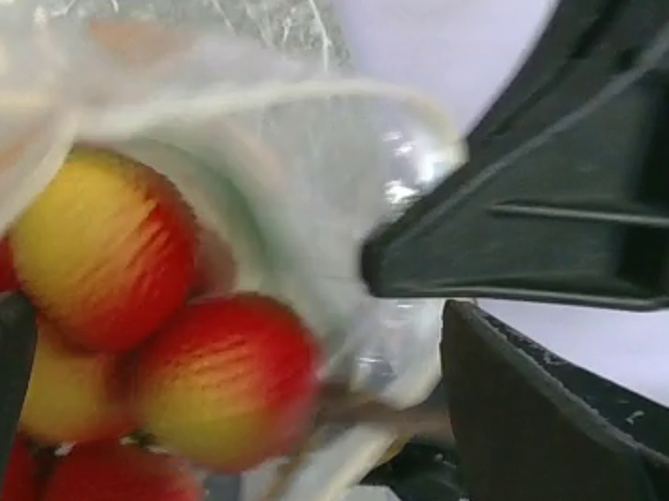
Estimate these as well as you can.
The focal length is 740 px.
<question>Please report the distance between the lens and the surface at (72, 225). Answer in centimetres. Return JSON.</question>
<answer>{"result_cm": 14.6}</answer>
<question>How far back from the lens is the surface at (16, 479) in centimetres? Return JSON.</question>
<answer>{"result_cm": 16.9}</answer>
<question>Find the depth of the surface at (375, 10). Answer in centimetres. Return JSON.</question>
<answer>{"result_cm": 70.6}</answer>
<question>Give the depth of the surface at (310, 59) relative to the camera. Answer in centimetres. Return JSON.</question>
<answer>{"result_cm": 62.4}</answer>
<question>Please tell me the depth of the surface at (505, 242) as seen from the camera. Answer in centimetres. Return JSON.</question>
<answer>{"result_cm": 19.0}</answer>
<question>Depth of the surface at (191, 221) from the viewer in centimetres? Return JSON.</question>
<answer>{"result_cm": 16.5}</answer>
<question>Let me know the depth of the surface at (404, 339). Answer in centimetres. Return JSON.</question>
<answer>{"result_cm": 21.0}</answer>
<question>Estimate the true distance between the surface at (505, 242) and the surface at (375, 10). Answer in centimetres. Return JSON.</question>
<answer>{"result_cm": 56.5}</answer>
